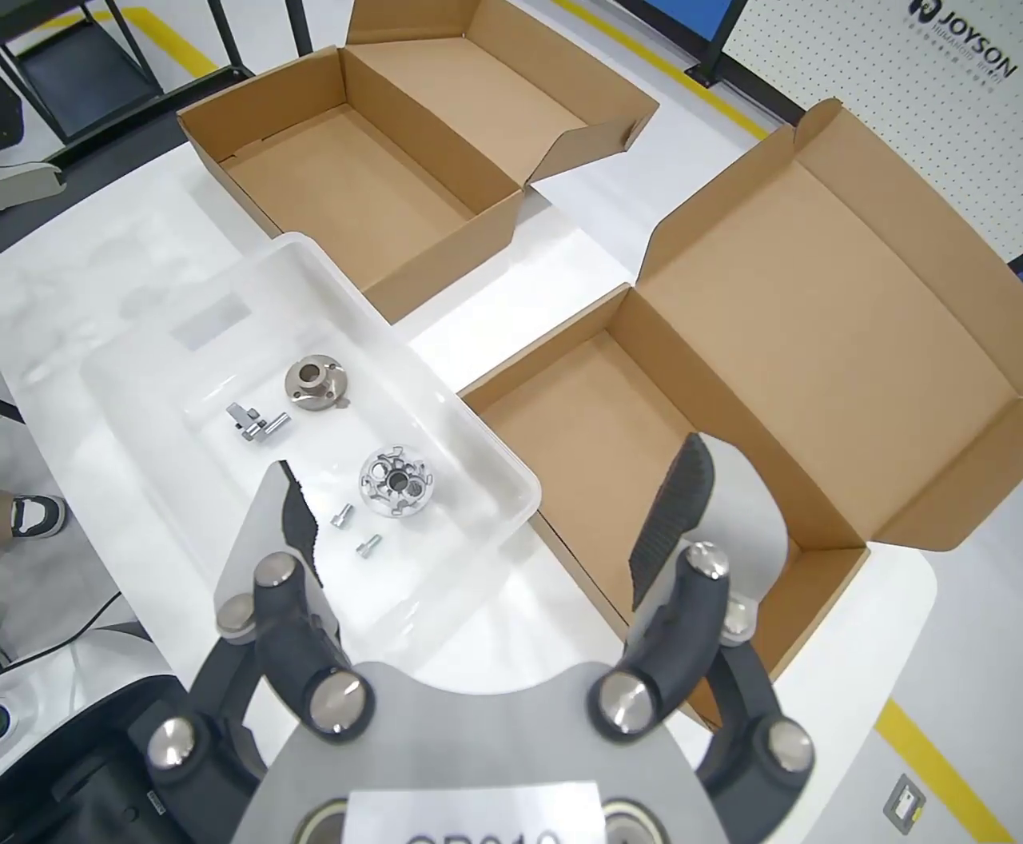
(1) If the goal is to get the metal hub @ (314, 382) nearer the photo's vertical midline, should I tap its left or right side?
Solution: Left.
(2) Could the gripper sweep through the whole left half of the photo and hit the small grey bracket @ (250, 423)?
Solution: Yes.
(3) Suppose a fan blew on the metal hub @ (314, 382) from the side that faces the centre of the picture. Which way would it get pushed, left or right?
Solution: Left.
